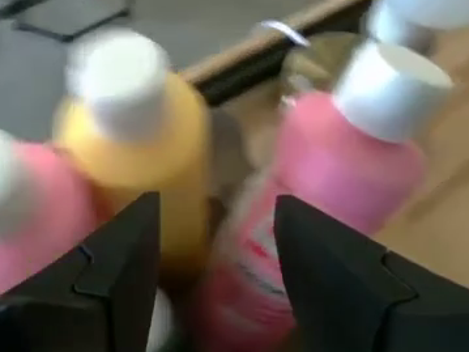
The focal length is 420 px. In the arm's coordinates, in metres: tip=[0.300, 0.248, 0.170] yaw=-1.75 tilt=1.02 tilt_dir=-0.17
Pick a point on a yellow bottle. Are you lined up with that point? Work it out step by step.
Yellow bottle: pixel (132, 121)
Spot straight below the gripper: (205, 330)
Offset right in the image ≈ -0.024 m
Offset up in the image ≈ 0.026 m
Image right, in the arm's axes = (cos(yaw), sin(yaw)) = (cos(-1.75), sin(-1.75)) = (-0.178, -0.984)
Image up, in the arm's axes = (-sin(yaw), cos(yaw)) = (0.984, -0.178)
Move = offset right × image right + offset up × image up = -0.024 × (-0.178, -0.984) + 0.026 × (0.984, -0.178) = (0.030, 0.019) m
Target = tip + move = (0.300, 0.248) + (0.030, 0.019) = (0.330, 0.267) m
Length of the move = √(0.030² + 0.019²) = 0.036 m
Lined up (within 0.02 m)? 0.036 ≥ 0.02, so no
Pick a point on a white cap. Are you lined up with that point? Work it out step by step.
White cap: pixel (393, 88)
Spot straight below the gripper: (205, 330)
Offset right in the image ≈ 0.042 m
Offset up in the image ≈ 0.022 m
Image right, in the arm's axes = (cos(yaw), sin(yaw)) = (cos(-1.75), sin(-1.75)) = (-0.178, -0.984)
Image up, in the arm's axes = (-sin(yaw), cos(yaw)) = (0.984, -0.178)
Move = offset right × image right + offset up × image up = 0.042 × (-0.178, -0.984) + 0.022 × (0.984, -0.178) = (0.014, -0.045) m
Target = tip + move = (0.300, 0.248) + (0.014, -0.045) = (0.314, 0.203) m
Length of the move = √(0.014² + (-0.045)²) = 0.047 m
Lined up (within 0.02 m)? 0.047 ≥ 0.02, so no
